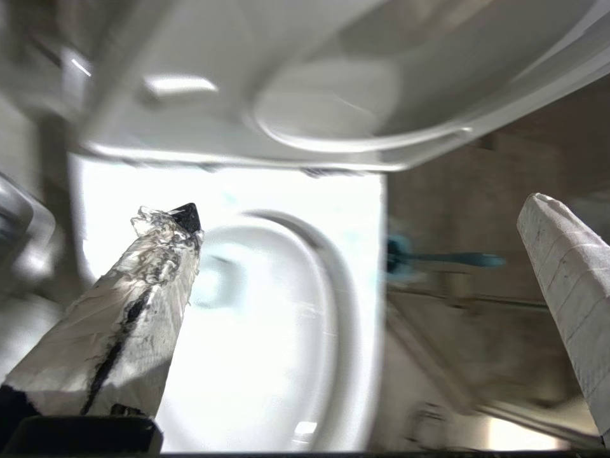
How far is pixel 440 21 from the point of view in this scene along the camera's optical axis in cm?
31.3

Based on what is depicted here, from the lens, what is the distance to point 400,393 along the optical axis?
1.112 m

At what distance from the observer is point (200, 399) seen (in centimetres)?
58.9

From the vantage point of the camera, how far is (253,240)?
0.636 m

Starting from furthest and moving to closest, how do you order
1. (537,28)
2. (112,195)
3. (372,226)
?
(372,226) → (112,195) → (537,28)

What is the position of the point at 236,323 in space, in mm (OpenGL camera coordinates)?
(-111, -153, -670)

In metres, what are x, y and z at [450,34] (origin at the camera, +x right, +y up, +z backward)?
(0.118, 0.157, -0.329)

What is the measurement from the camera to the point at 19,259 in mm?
506

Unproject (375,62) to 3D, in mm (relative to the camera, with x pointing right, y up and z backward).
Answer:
(60, 143, -352)

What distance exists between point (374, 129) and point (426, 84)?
0.279 ft

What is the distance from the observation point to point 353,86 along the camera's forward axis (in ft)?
1.257

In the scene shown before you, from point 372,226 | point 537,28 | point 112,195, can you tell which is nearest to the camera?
point 537,28

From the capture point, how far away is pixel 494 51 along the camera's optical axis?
0.349m

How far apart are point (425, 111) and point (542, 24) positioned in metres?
0.147

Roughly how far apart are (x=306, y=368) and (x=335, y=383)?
57 mm

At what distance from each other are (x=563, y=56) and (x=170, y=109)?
1.091 ft

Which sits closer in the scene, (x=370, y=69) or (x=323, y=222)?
(x=370, y=69)

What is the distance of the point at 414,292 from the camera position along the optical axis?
2.962 feet

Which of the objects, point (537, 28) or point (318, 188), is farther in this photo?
point (318, 188)

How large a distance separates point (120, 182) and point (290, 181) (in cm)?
20.7

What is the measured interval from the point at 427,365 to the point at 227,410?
694 millimetres

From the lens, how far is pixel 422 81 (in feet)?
1.295

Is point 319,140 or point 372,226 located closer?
point 319,140
